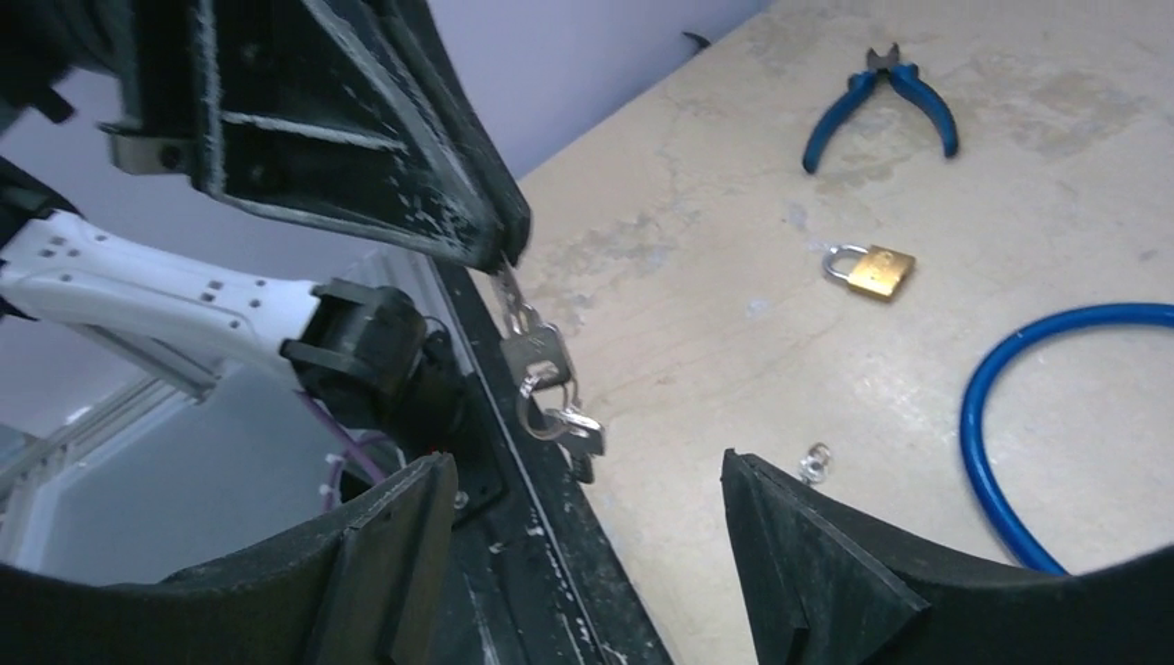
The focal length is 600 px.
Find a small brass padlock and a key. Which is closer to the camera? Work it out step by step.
Small brass padlock: at (882, 269), depth ~ 41.1 cm
Key: at (536, 352), depth ~ 15.2 cm
Compare the depths: 15.2 < 41.1
Closer to the camera: key
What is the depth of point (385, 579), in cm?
9.2
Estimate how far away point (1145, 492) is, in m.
0.293
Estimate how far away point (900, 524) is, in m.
0.329
